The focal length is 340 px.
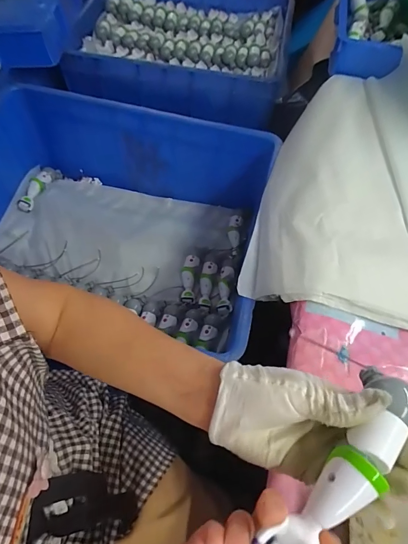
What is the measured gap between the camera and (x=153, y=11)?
1.086m

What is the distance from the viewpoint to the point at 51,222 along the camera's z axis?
2.585 ft

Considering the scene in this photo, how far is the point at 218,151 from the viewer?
0.710 metres

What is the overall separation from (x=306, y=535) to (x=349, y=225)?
0.395m

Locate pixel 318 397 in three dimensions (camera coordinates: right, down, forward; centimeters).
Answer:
(7.7, 8.5, 23.0)

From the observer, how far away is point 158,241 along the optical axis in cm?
79.3

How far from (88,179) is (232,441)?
803 mm

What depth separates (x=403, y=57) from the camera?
2.099 ft

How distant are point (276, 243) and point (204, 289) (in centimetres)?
25.2

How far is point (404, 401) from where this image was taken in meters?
0.225

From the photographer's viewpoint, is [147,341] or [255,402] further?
[147,341]

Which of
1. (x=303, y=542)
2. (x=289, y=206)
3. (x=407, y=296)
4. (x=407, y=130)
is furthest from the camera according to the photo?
(x=407, y=130)

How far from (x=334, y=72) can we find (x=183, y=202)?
43.9 cm

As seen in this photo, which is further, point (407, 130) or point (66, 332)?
point (407, 130)

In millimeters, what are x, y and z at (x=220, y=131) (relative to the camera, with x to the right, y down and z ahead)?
(32, -278, 675)

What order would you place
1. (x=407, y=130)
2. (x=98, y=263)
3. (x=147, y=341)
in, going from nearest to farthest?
(x=147, y=341), (x=407, y=130), (x=98, y=263)

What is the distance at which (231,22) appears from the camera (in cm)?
109.0

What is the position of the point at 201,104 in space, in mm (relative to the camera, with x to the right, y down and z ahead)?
(-7, -447, 914)

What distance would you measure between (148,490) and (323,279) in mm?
337

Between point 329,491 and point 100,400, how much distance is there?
1.171ft

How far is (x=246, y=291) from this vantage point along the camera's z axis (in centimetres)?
48.6

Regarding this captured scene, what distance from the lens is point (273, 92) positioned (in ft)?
2.888

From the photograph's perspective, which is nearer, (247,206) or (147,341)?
(147,341)
